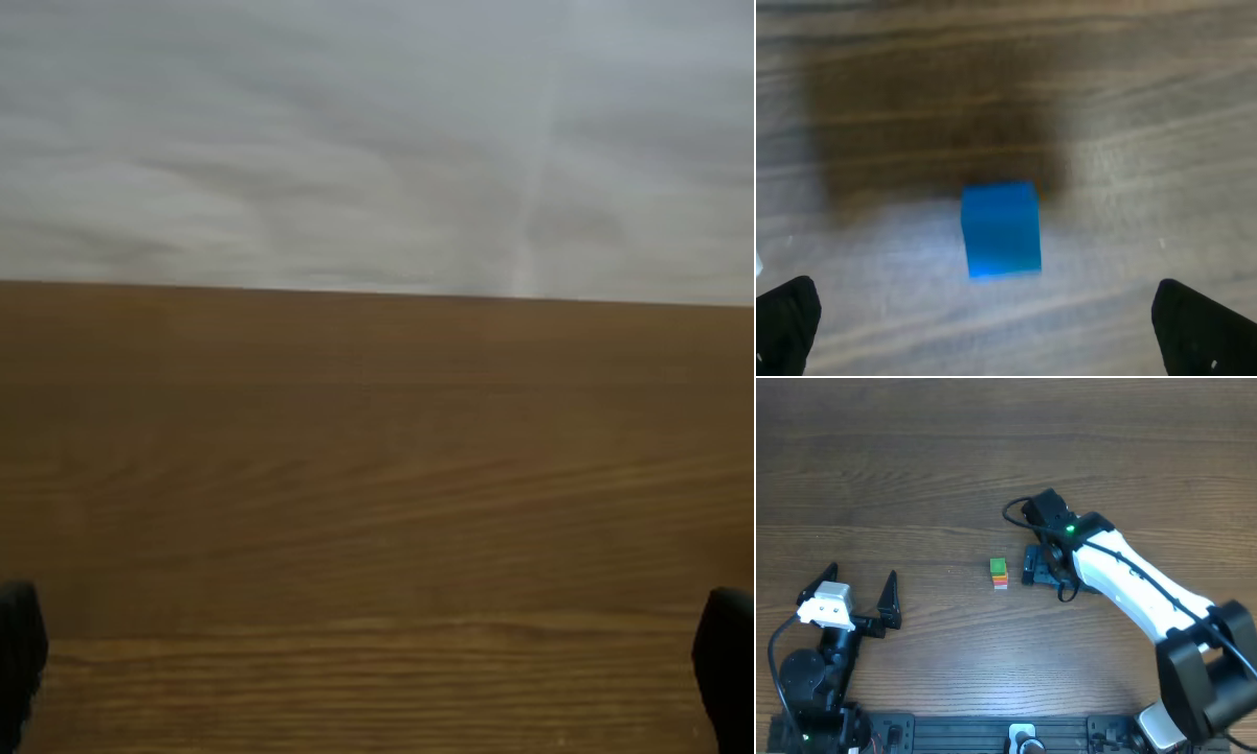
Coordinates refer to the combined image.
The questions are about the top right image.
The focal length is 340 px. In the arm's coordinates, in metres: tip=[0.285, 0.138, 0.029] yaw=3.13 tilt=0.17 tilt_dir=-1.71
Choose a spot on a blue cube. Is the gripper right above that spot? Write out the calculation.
Blue cube: pixel (1002, 229)
Going straight down, the gripper lands at: (987, 261)
Offset right in the picture: about 0.004 m
Offset up in the picture: about 0.012 m
Picture right, in the arm's axes = (cos(yaw), sin(yaw)) = (cos(3.13), sin(3.13)) = (-1.000, 0.012)
Picture up, in the arm's axes = (-sin(yaw), cos(yaw)) = (-0.012, -1.000)
Move = offset right * picture right + offset up * picture up = 0.004 * (-1.000, 0.012) + 0.012 * (-0.012, -1.000) = (-0.004, -0.012) m
Goal = tip + move = (0.285, 0.138) + (-0.004, -0.012) = (0.281, 0.126) m
Length of the move = sqrt((-0.004)^2 + (-0.012)^2) = 0.013 m
Lined up (within 0.02 m)? 0.013 < 0.02, so yes
